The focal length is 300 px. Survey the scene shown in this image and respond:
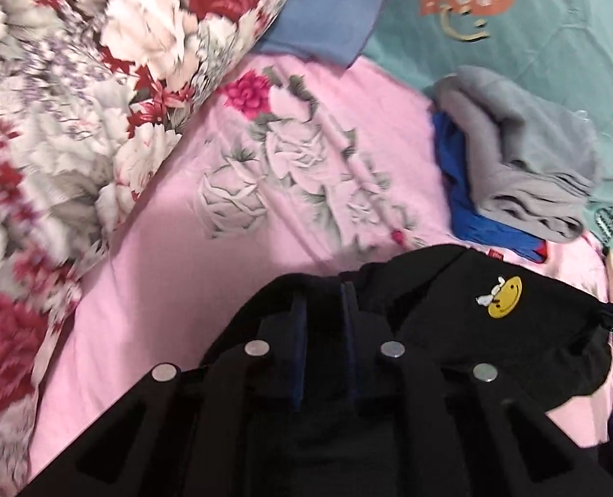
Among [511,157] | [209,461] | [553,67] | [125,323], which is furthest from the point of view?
[553,67]

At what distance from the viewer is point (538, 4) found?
0.22m

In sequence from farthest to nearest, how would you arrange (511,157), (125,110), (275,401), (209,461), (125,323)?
(511,157) → (125,323) → (125,110) → (275,401) → (209,461)

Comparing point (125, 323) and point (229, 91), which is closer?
point (125, 323)

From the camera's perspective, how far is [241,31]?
0.20m

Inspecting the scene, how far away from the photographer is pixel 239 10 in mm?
179

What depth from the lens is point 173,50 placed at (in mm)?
145

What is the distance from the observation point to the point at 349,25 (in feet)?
0.94

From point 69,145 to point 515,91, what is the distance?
0.43 meters

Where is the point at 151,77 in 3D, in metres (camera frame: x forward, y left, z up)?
(0.139, 0.093, 0.096)

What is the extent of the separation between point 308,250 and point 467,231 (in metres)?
0.18

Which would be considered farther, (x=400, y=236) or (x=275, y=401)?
(x=400, y=236)

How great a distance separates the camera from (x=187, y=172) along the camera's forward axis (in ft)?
0.72

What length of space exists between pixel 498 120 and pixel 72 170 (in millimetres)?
380

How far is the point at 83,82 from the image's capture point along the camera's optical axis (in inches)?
4.06

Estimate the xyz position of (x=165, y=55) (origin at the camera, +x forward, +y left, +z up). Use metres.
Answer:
(0.141, 0.089, 0.114)

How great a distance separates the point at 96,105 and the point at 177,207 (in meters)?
0.10

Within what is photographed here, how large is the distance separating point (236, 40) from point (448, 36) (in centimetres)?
32.7

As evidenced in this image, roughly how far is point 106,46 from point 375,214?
9.91 inches

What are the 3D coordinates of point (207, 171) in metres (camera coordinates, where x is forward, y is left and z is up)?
(0.224, 0.079, 0.059)

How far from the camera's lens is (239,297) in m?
0.20

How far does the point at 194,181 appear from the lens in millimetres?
217
